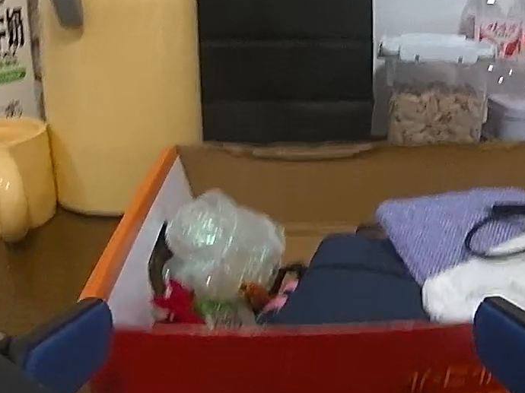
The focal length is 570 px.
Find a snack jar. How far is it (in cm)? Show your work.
Location: (435, 74)
Endpoints: (388, 89), (485, 89)
Size in pixels = 485 - 388 = 97 px
Real size ≈ 10.1 cm
Depth = focal length * real size / size in pixels = 570 * 10.1 / 97 = 59.4 cm
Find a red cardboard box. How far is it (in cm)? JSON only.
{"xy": [177, 390], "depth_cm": 19.0}
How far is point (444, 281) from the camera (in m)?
0.246
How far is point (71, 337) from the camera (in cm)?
11.6
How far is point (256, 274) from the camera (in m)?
0.292
